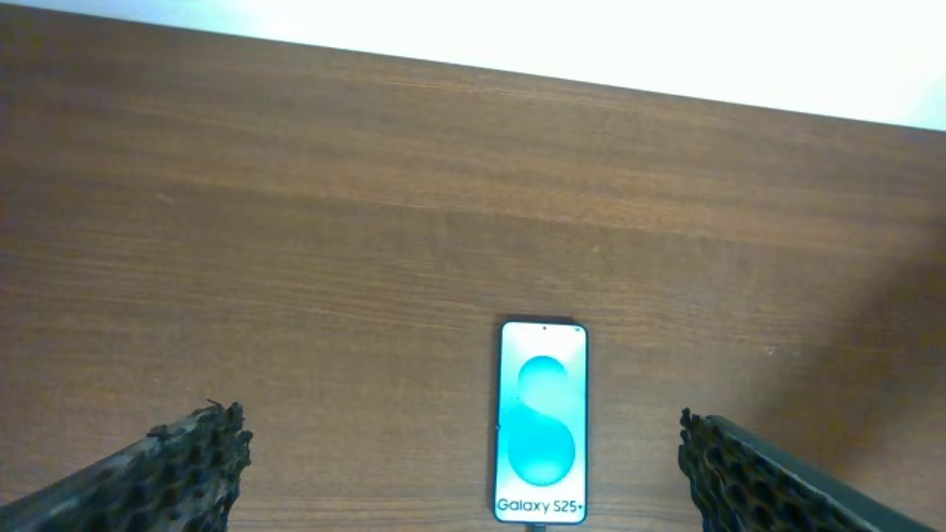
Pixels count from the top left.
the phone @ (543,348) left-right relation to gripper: Right.
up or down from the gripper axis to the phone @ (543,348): Down.
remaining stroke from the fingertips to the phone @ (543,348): 26.3 cm.
